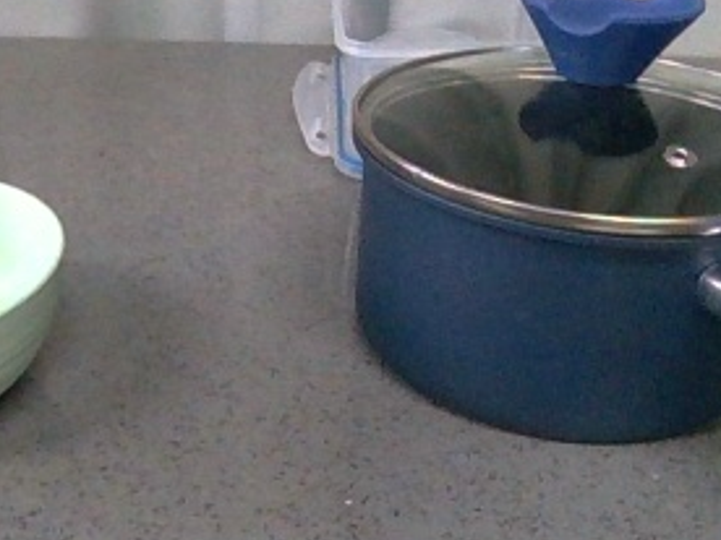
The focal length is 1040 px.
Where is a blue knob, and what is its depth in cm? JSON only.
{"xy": [602, 35], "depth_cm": 34.4}
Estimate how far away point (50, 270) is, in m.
0.351
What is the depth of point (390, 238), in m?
0.373
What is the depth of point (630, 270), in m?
0.321
